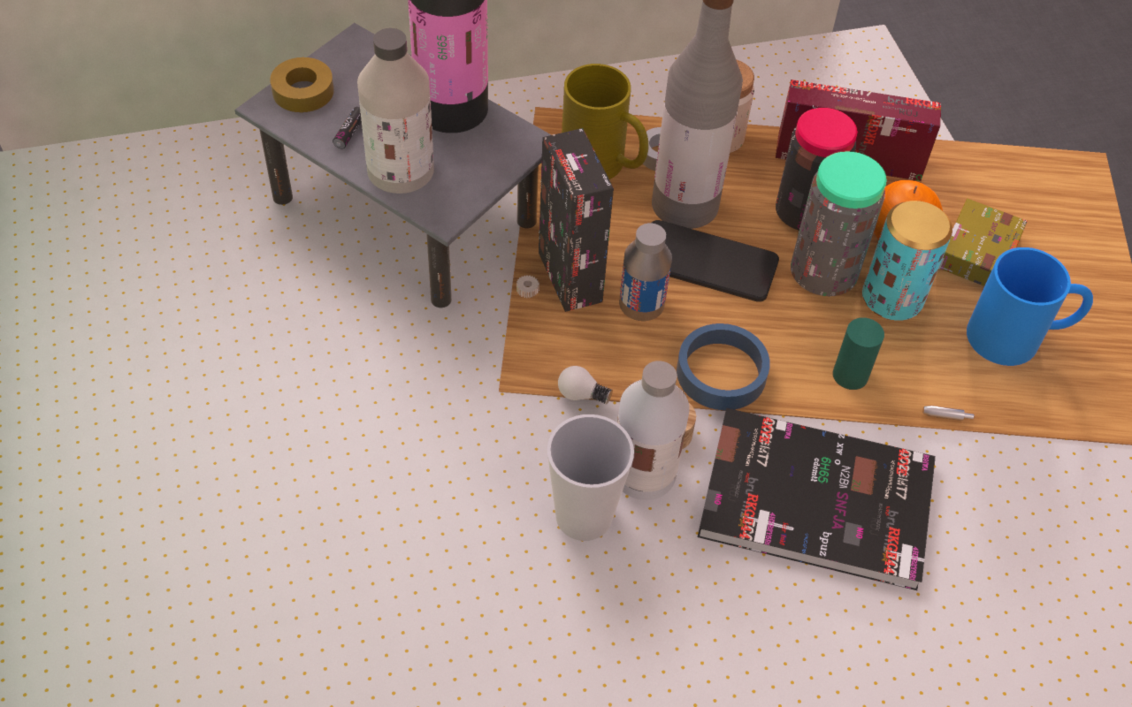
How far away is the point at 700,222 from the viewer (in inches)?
58.60

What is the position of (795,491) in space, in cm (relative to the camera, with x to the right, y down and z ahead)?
(21.7, 13.1, 127.6)

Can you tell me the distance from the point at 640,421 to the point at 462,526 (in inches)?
7.97

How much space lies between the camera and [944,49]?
2.911 meters

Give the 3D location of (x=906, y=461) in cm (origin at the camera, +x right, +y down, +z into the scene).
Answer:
(32.9, 10.5, 130.1)

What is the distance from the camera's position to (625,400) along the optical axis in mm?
1207

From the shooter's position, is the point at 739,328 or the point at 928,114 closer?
the point at 739,328

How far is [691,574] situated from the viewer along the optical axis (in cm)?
123.8

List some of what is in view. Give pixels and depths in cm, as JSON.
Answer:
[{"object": "mug", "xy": [603, 120], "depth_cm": 145.4}, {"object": "battery", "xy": [348, 128], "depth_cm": 136.6}]

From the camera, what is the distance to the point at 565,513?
121.8 cm

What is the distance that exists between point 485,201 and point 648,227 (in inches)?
6.49

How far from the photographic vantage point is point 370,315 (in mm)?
1405

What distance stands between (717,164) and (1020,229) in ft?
1.137

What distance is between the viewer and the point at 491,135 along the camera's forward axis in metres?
1.387

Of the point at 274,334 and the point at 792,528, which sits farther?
the point at 274,334

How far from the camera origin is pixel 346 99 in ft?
4.629

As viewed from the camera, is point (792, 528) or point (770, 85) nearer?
point (792, 528)

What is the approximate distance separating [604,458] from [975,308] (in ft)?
1.454
